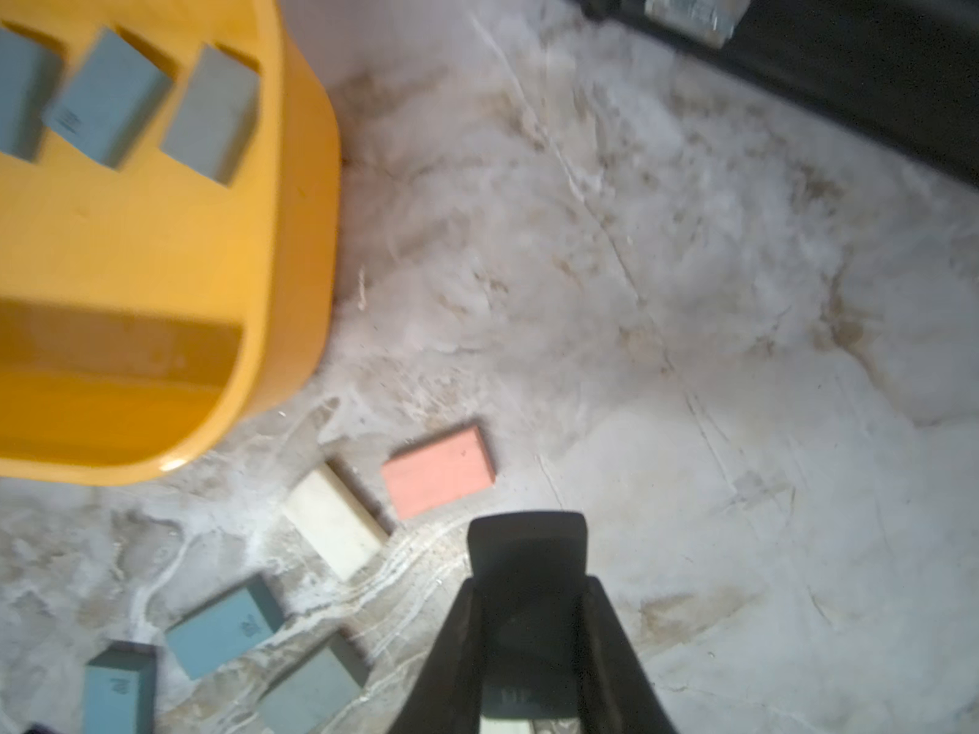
<question>Suppose a bug flipped the camera feed horizontally. Would the dark grey rectangular eraser at (212,128) then show up to the left or right of the pink eraser at (444,470)?
A) left
B) right</question>
<answer>B</answer>
<question>After turning the image a quarter turn counterclockwise, would the pink eraser at (444,470) sit above or below the dark grey rectangular eraser at (212,128)?
A) below
B) above</question>
<answer>B</answer>
<question>Would a gripper entering from the left border of the photo reach the shallow yellow plastic storage box at (142,284) sooner than one entering from the right border?
A) no
B) yes</question>
<answer>B</answer>
<question>Suppose another picture is butted against this photo's right edge. Is the shallow yellow plastic storage box at (142,284) nearer that shared border than the opposite edge?
A) yes
B) no</question>
<answer>B</answer>
